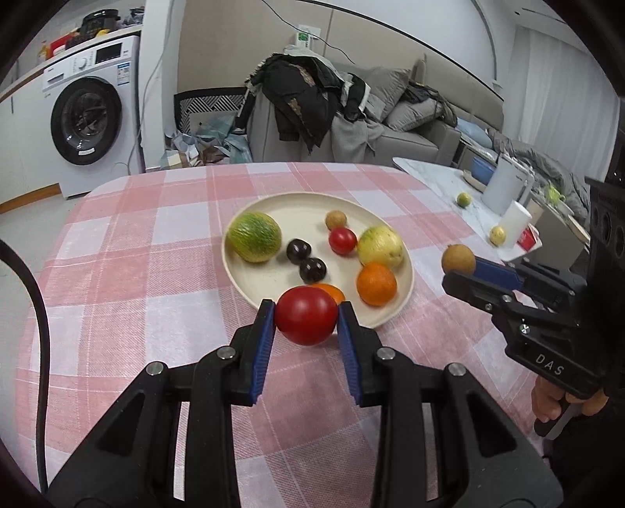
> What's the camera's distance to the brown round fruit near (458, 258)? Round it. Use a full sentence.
Along the camera's viewing axis, the brown round fruit near (458, 258) is 0.15 m out.
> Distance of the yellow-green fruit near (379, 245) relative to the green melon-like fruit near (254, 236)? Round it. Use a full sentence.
From the green melon-like fruit near (254, 236) to the yellow-green fruit near (379, 245) it is 0.12 m.
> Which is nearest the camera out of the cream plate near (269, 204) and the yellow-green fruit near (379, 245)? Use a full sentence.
Checking the cream plate near (269, 204) against the yellow-green fruit near (379, 245), the one with less depth is the yellow-green fruit.
